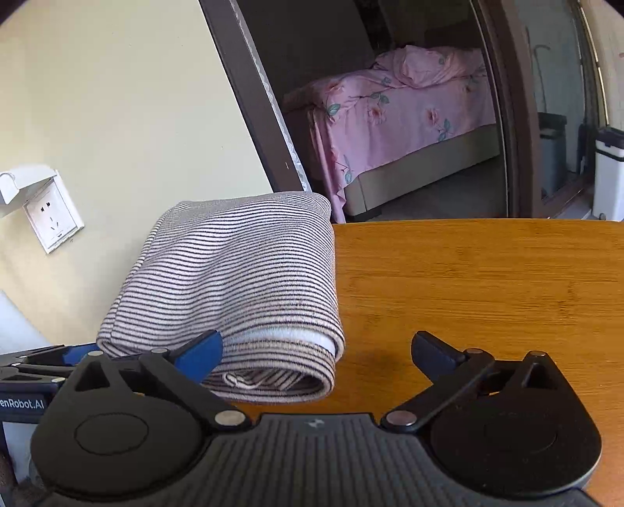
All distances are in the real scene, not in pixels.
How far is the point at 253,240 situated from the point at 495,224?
0.212m

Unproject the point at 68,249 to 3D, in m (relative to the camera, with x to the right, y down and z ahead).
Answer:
(-0.430, -0.028, 0.364)

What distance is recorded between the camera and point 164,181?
385 mm

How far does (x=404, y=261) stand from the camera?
0.222 meters

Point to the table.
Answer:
(488, 281)

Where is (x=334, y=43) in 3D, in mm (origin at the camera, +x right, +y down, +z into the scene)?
(174, -2288, 2343)

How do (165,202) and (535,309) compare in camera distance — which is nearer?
(535,309)

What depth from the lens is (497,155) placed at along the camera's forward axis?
1434 millimetres

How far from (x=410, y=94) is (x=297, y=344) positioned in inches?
51.65

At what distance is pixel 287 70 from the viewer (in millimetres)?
2336

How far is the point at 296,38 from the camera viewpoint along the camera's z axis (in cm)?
220.8

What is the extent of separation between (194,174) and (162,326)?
12.11 inches

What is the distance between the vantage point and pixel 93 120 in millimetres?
295

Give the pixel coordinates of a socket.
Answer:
[53,215]

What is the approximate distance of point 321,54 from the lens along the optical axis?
7.786 ft

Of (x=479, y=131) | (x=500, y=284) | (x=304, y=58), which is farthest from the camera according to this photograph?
(x=304, y=58)

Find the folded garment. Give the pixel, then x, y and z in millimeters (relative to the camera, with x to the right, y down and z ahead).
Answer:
(242, 281), at (-45, 9, 172)

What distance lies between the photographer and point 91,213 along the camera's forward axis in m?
0.359

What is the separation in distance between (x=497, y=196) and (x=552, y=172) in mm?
342

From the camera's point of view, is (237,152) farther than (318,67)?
No
